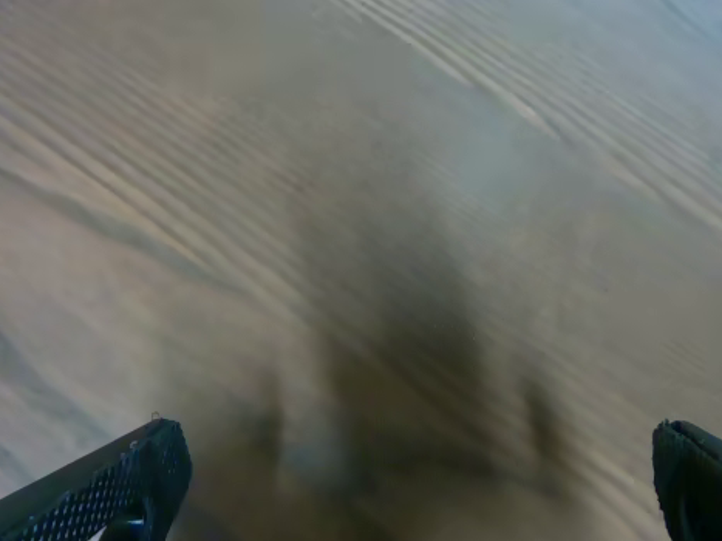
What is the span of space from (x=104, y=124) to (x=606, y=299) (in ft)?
0.793

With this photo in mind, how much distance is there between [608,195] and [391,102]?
130mm

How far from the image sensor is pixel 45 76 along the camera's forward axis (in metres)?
0.234

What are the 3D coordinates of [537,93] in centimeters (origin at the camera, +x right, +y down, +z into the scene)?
(10.8, -10.9, 29.8)

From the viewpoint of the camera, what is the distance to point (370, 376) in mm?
194

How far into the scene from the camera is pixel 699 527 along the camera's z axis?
0.077 m

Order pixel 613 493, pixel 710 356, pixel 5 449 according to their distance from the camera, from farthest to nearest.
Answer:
1. pixel 710 356
2. pixel 613 493
3. pixel 5 449

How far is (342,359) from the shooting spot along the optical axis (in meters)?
0.195

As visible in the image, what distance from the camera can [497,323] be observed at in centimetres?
21.5

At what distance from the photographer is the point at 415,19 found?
0.310 metres

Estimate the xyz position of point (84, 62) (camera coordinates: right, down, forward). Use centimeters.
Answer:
(-12.5, -9.5, 24.2)

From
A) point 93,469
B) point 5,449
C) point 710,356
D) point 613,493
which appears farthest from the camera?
point 710,356

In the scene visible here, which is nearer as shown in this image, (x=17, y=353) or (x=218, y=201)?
(x=17, y=353)

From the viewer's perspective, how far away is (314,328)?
20.0cm

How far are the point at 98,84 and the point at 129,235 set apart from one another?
83 mm

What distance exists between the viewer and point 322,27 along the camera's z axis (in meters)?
0.288

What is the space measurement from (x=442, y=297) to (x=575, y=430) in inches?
3.05

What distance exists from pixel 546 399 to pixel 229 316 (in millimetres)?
132

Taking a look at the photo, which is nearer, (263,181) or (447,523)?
(447,523)

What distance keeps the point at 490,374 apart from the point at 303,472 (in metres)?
0.083

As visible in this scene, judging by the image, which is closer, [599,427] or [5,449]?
[5,449]

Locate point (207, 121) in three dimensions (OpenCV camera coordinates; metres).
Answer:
(-0.070, -0.069, 0.240)

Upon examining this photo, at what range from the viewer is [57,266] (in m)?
0.194
